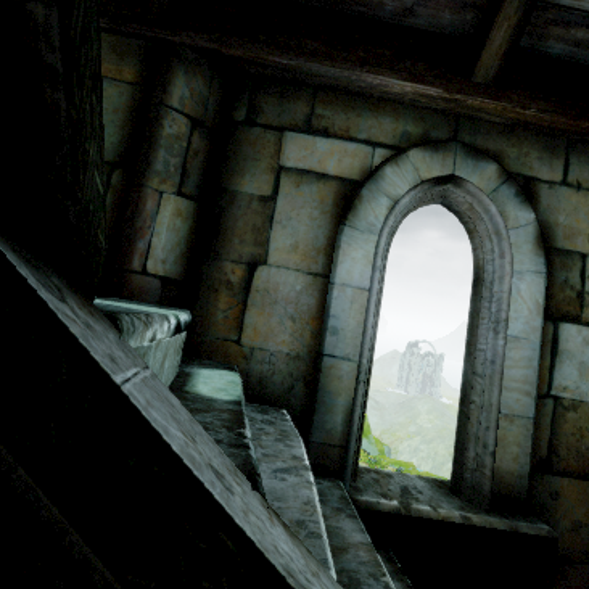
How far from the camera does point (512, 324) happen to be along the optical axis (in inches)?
127

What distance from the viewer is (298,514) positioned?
5.59ft

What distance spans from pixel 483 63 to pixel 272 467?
2.40 m

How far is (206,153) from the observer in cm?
298

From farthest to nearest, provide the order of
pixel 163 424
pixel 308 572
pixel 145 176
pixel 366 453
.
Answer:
pixel 366 453, pixel 145 176, pixel 308 572, pixel 163 424

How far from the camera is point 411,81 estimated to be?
2850mm

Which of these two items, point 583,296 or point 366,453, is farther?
point 366,453

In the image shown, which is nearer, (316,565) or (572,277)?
(316,565)

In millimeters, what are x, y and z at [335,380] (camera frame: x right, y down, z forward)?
(230, 476, 3104)

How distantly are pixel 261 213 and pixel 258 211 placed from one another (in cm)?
2

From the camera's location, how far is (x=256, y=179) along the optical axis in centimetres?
307

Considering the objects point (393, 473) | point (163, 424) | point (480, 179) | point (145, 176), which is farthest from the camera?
point (393, 473)

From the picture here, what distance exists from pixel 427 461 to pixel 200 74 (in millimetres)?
77262

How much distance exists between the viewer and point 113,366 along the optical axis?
35.5 inches

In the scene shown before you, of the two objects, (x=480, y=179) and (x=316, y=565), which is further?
(x=480, y=179)

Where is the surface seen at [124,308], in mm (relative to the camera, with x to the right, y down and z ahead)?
(-498, 33, 1515)

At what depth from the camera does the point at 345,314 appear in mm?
3111

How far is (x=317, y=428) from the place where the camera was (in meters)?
3.09

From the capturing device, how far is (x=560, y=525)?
3.28m

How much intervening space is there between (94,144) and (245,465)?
0.79m

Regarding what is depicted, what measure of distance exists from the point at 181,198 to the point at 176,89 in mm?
620

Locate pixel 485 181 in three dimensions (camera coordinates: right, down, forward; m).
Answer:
(1.20, -0.73, 3.22)

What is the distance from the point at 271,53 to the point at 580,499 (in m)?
3.17
